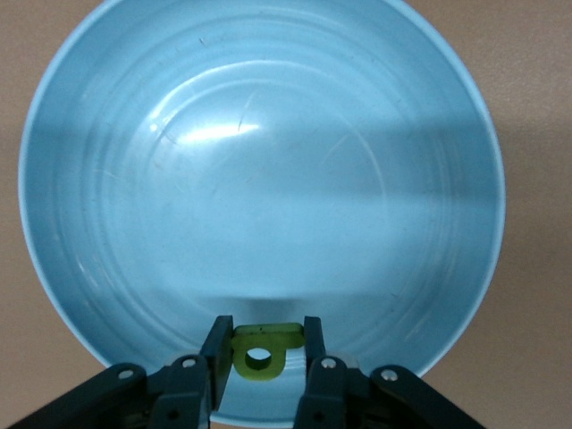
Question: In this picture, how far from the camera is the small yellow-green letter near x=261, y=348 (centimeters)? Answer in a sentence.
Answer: The estimated depth of the small yellow-green letter near x=261, y=348 from the camera is 15.0 centimetres.

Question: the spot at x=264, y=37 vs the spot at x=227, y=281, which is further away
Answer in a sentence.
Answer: In this photo, of the spot at x=264, y=37 and the spot at x=227, y=281, the more distant one is the spot at x=227, y=281.

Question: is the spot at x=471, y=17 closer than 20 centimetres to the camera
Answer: Yes

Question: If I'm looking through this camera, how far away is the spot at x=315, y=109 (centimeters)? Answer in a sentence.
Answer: The estimated depth of the spot at x=315, y=109 from the camera is 14.9 centimetres.

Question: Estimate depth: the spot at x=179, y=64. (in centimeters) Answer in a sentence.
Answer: By my estimate, the spot at x=179, y=64 is 14.6 centimetres from the camera.

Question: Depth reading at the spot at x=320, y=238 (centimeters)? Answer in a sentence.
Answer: The distance from the camera to the spot at x=320, y=238 is 16.3 centimetres.

